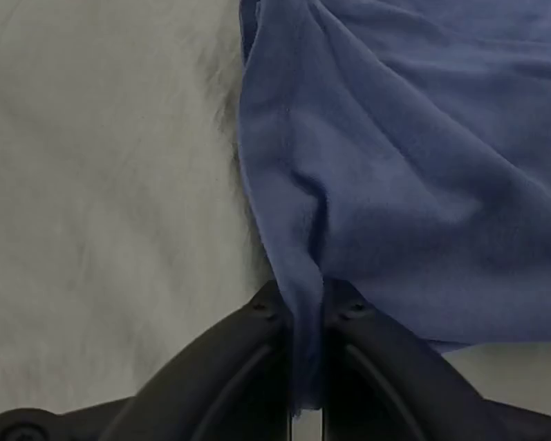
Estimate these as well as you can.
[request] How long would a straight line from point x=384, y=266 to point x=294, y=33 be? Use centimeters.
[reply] Approx. 10.5 cm.
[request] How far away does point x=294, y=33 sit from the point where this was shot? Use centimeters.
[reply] Approx. 15.4 cm.
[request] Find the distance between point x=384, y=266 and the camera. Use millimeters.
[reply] Approx. 152 mm.
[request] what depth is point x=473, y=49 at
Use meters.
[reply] Approx. 0.168 m.
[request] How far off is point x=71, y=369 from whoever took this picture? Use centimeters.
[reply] Approx. 14.0 cm.
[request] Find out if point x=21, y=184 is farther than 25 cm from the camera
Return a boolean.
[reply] False
